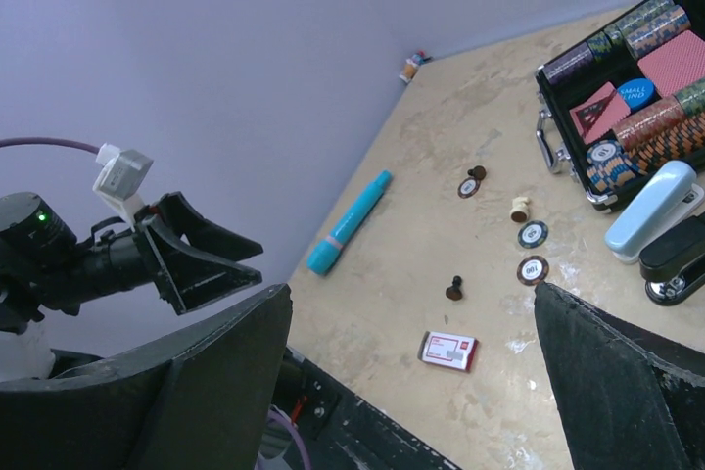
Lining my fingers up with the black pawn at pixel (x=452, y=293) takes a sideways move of 5.4 centimeters right.
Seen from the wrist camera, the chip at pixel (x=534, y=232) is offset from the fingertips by 15.5 centimeters right.
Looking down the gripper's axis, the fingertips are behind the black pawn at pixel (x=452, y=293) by 24.7 centimeters.
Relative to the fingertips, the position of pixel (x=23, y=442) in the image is lower.
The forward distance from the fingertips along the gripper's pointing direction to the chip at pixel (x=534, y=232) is 29.3 centimeters.
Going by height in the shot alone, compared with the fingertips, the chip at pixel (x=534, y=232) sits higher.
